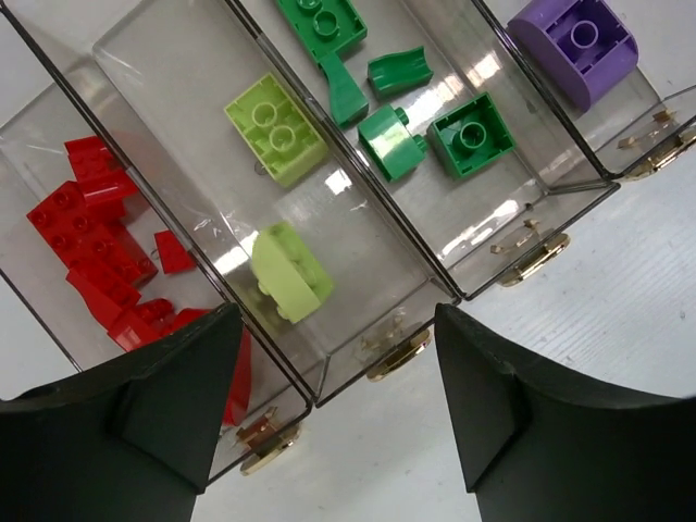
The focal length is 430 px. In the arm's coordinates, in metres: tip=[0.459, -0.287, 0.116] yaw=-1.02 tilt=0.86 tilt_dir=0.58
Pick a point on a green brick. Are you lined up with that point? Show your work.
Green brick: at (272, 124)
Where the gripper would land, going straight down: (348, 289)
Gap right in the image: about -0.035 m
Gap up in the image: about 0.086 m
Image right, in the arm's axes = (cos(yaw), sin(yaw)) = (cos(-1.02), sin(-1.02)) = (0.523, -0.852)
Image up, in the arm's axes = (-sin(yaw), cos(yaw)) = (0.852, 0.523)
Move = gap right * image right + gap up * image up = -0.035 * (0.523, -0.852) + 0.086 * (0.852, 0.523) = (0.055, 0.075) m
New position = tip + move = (0.459, -0.287) + (0.055, 0.075) = (0.514, -0.212) m
Distance to move = sqrt(0.055^2 + 0.075^2) = 0.093 m
Lined up (within 0.02 m)? 0.093 >= 0.02, so no
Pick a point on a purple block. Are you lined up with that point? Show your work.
Purple block: at (576, 38)
Where the gripper would land, going straight down: (348, 289)
Gap right in the image: about 0.118 m
Gap up in the image: about 0.128 m
Image right, in the arm's axes = (cos(yaw), sin(yaw)) = (cos(-1.02), sin(-1.02)) = (0.523, -0.852)
Image up, in the arm's axes = (-sin(yaw), cos(yaw)) = (0.852, 0.523)
Move = gap right * image right + gap up * image up = 0.118 * (0.523, -0.852) + 0.128 * (0.852, 0.523) = (0.171, -0.034) m
New position = tip + move = (0.459, -0.287) + (0.171, -0.034) = (0.630, -0.321) m
Distance to move = sqrt(0.171^2 + (-0.034)^2) = 0.174 m
Lined up (within 0.02 m)? 0.174 >= 0.02, so no
